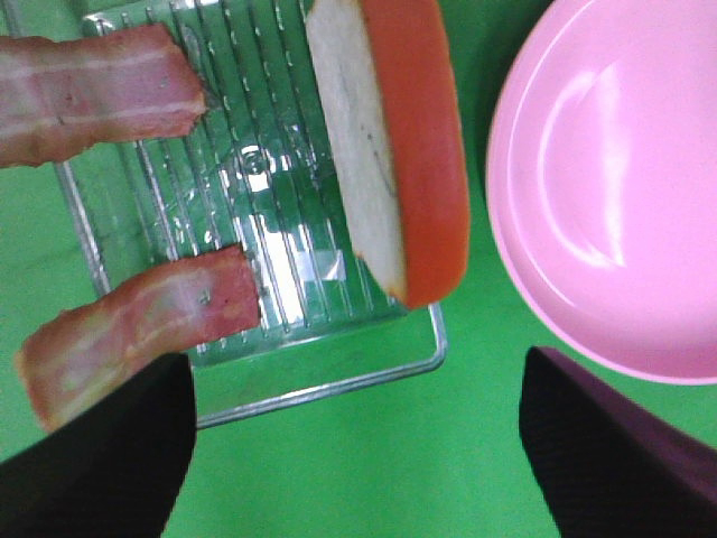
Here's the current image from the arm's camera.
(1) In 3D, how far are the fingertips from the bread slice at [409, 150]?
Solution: 5.3 centimeters.
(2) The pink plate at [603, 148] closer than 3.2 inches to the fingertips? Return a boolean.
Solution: False
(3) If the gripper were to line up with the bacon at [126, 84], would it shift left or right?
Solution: Left.
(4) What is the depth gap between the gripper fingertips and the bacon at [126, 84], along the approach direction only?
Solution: 15.6 centimeters.
